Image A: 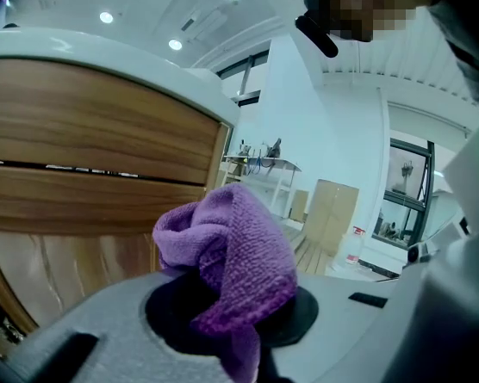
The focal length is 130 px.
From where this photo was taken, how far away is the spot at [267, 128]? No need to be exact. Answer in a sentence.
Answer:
It's 2.5 m away.
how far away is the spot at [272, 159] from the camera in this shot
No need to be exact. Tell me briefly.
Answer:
Approximately 1.6 m.
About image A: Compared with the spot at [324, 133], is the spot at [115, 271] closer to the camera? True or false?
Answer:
true
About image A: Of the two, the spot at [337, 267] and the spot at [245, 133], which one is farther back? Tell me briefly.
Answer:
Probably the spot at [245, 133].
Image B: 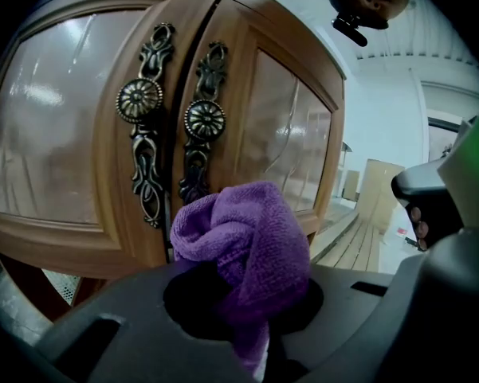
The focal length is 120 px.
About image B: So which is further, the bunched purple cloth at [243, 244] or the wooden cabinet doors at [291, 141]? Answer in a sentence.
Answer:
The wooden cabinet doors are the farther one.
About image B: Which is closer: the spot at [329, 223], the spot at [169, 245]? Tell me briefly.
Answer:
Closer: the spot at [169, 245]
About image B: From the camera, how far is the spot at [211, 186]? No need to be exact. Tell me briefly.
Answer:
0.1 m or so.
